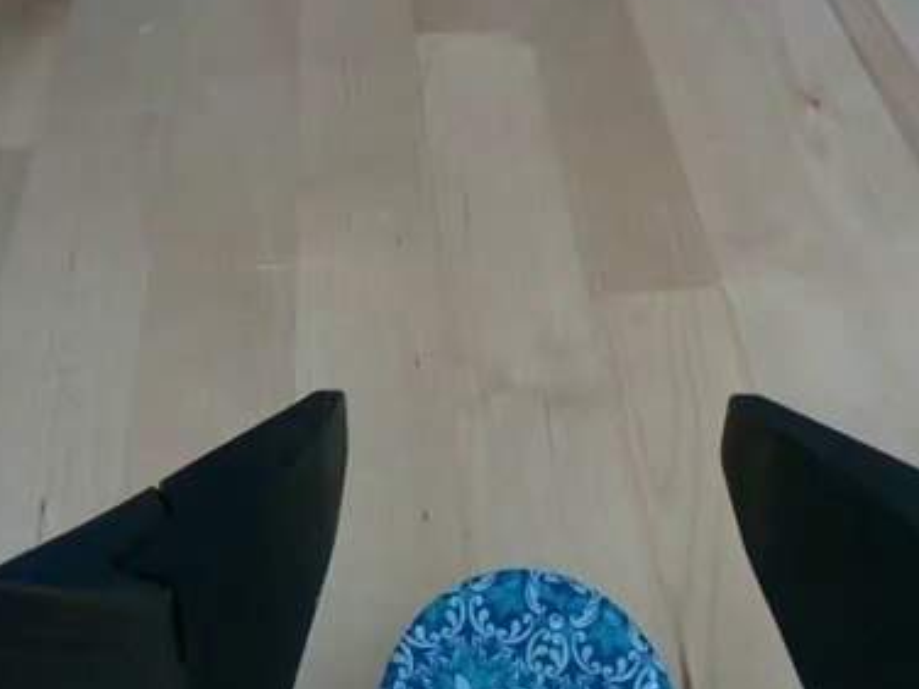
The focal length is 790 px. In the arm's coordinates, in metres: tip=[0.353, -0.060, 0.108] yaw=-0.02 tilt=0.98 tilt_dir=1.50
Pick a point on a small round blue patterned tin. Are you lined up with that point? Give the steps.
Small round blue patterned tin: at (519, 648)
Spot straight below the gripper: (480, 590)
Gap right in the picture ≈ 0.008 m
Gap up in the picture ≈ -0.012 m
Picture right, in the arm's axes = (cos(yaw), sin(yaw)) = (cos(-0.02), sin(-0.02)) = (1.000, -0.020)
Picture up, in the arm's axes = (-sin(yaw), cos(yaw)) = (0.020, 1.000)
Move = gap right * picture right + gap up * picture up = 0.008 * (1.000, -0.020) + (-0.012) * (0.020, 1.000) = (0.008, -0.012) m
Target = tip + move = (0.353, -0.060) + (0.008, -0.012) = (0.361, -0.072) m
Distance to move = sqrt(0.008^2 + (-0.012)^2) = 0.014 m
Lined up (within 0.02 m)? 0.014 < 0.02, so yes
